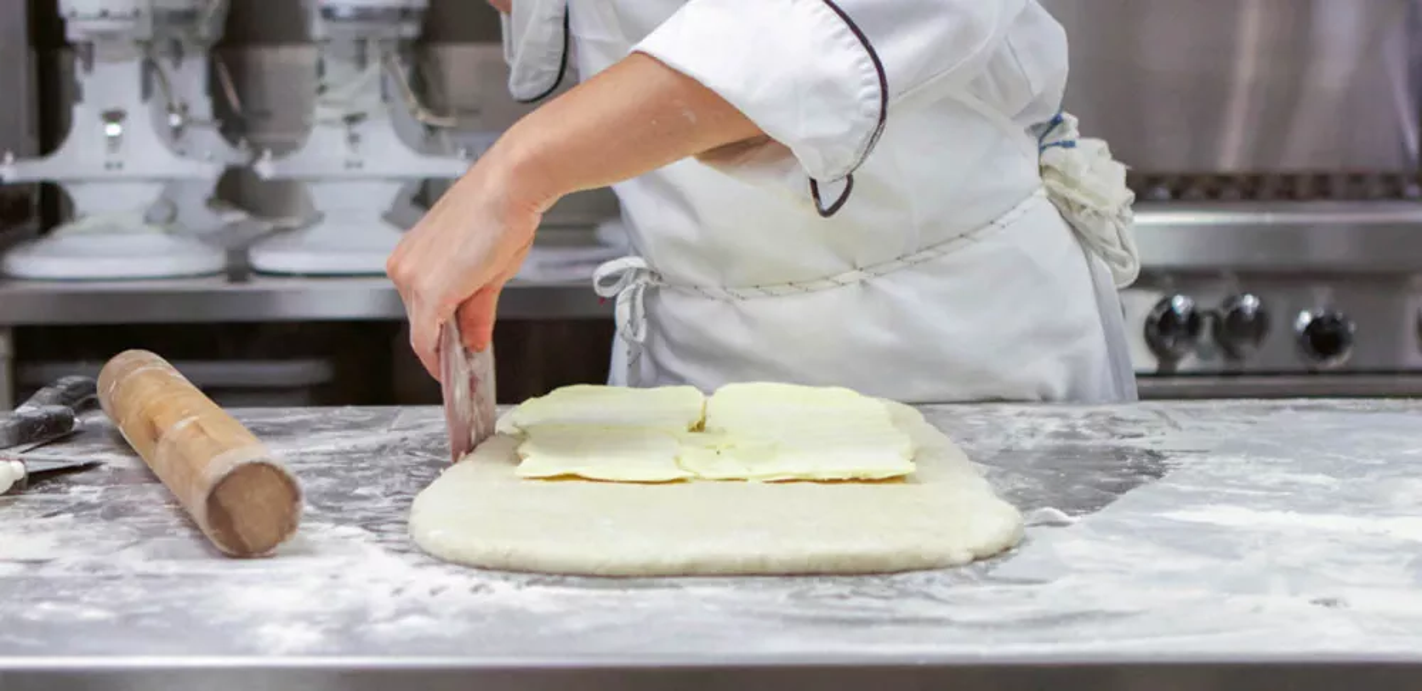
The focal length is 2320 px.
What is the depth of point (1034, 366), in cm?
200.0
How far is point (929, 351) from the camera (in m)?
1.978
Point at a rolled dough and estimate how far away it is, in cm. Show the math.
Pixel: (717, 519)
Edges: (410, 523), (1020, 515)
Apparent size = sqrt((1020 - 410)**2 + (523 - 515)**2) = 610 px
Real size ~ 37.8 cm
Distance = focal length * real size / apparent size = 2320 * 37.8 / 610 = 143.8 cm
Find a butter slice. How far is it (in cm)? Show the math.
Pixel: (798, 437)
Edges: (684, 437), (912, 442)
Apparent size = sqrt((912 - 684)**2 + (442 - 437)**2) = 228 px
Real size ~ 16.1 cm
Distance = focal length * real size / apparent size = 2320 * 16.1 / 228 = 163.8 cm
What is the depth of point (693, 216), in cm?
200.5
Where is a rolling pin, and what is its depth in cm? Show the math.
Pixel: (201, 455)
Edges: (110, 360), (283, 540)
Apparent size = sqrt((283 - 110)**2 + (540 - 360)**2) = 250 px
Real size ~ 15.8 cm
Distance = focal length * real size / apparent size = 2320 * 15.8 / 250 = 146.6 cm
